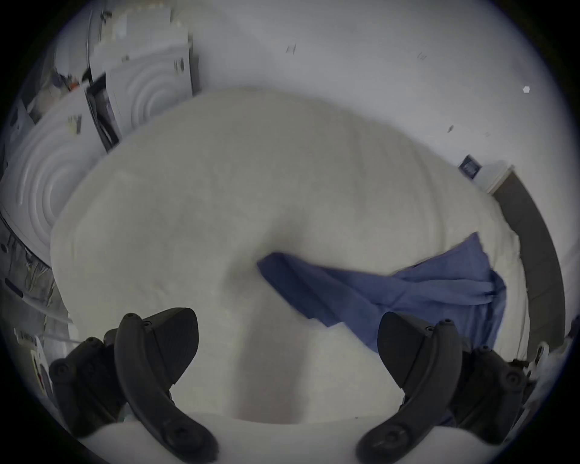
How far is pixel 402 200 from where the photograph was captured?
0.350 m

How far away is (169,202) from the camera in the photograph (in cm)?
27.3

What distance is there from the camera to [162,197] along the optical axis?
279 millimetres

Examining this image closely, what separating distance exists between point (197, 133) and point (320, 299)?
540 mm

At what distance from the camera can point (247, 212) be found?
11.01 inches

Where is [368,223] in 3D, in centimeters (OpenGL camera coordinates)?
(14.5, 1.8, -29.7)

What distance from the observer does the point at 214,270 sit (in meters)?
0.224

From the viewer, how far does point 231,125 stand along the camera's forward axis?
44.5 cm

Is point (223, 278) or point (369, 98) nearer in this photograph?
point (223, 278)

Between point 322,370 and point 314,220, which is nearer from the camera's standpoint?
point 322,370

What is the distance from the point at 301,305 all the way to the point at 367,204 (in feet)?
0.774

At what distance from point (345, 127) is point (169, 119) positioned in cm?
70.8

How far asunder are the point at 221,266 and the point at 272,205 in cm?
13.3

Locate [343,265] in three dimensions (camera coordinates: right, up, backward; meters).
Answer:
(0.080, -0.049, -0.249)

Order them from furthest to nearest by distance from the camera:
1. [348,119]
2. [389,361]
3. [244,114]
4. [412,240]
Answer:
[348,119] → [244,114] → [412,240] → [389,361]

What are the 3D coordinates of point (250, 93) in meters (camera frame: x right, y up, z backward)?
(-0.208, 0.735, -0.692)

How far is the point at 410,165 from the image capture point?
18.40 inches

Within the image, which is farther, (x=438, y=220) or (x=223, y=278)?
(x=438, y=220)

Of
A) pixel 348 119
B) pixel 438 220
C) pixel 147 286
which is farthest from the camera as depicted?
pixel 348 119

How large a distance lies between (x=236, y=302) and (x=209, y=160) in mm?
313

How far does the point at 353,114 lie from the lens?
685 mm

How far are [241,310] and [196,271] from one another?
87 millimetres

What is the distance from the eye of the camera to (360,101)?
27.01 inches
